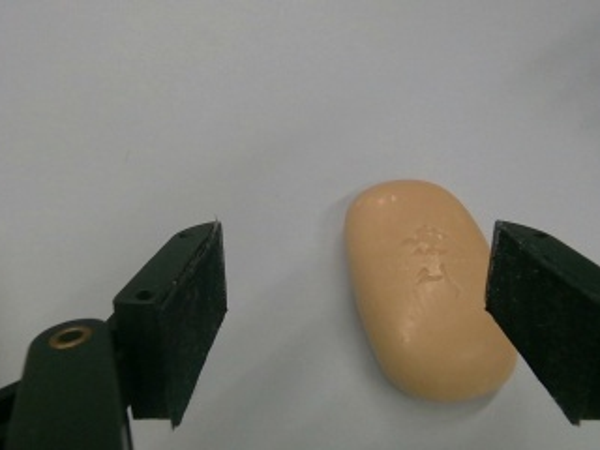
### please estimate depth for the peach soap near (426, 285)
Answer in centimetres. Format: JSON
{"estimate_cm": 14.3}

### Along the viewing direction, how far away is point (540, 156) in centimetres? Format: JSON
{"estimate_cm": 21.0}

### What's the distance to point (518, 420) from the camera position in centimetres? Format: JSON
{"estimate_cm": 14.2}

